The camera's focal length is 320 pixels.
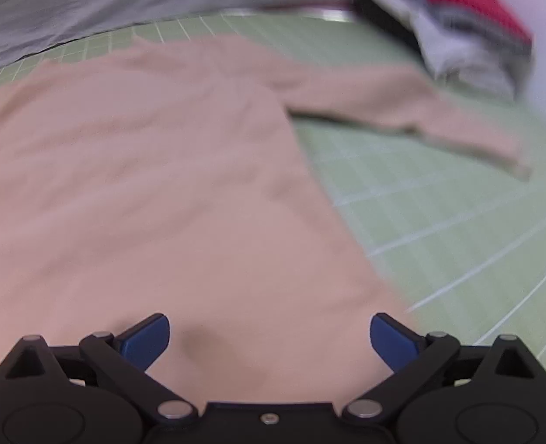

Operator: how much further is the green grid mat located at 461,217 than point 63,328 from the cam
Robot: 4.0 inches behind.
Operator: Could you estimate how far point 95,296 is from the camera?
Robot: Roughly 6.5 inches.
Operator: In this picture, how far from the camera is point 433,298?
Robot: 7.8 inches.
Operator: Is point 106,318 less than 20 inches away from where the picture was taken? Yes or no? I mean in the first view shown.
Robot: Yes.
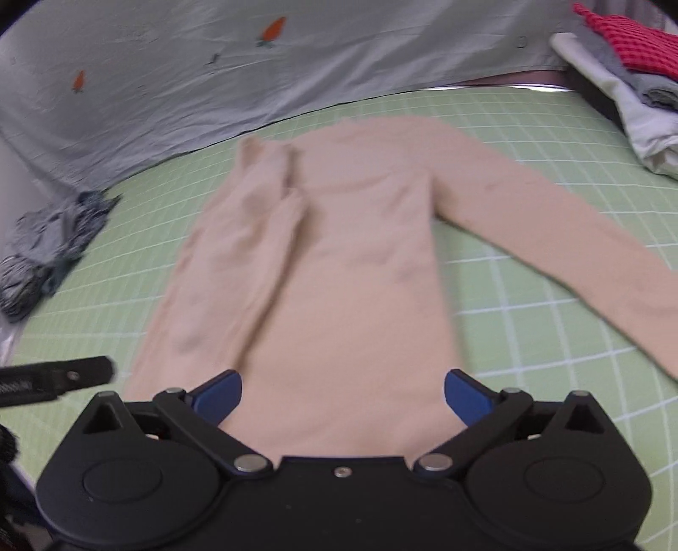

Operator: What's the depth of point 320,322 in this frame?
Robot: Estimated at 9.2 inches.
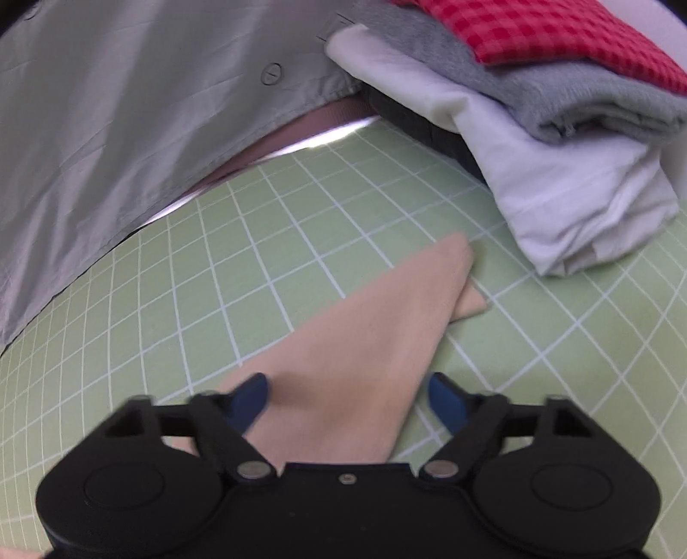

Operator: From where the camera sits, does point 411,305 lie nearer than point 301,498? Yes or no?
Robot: No.
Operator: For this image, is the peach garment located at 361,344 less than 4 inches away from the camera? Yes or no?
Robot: No.
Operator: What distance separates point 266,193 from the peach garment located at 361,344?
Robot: It comes to 7.4 inches.
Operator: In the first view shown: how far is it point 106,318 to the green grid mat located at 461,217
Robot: About 11.0 inches, straight-line.
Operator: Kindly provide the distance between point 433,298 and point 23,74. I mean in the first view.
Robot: 21.8 inches or so.
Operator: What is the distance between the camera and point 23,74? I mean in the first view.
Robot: Somewhere near 12.9 inches.
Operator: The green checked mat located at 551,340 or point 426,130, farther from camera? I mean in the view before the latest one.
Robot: The more distant is point 426,130.
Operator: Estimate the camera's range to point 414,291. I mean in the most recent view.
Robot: That's 7.5 inches.
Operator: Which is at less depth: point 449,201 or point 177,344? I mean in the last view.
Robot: That's point 177,344.
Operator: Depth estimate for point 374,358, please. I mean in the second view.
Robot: Approximately 8.3 inches.
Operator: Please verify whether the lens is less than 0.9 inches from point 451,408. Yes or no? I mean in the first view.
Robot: No.
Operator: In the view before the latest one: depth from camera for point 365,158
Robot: The camera is 13.9 inches from point 365,158.
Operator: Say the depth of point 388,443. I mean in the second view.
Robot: Around 6.9 inches.
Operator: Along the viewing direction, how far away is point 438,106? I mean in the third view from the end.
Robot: 14.7 inches, roughly.
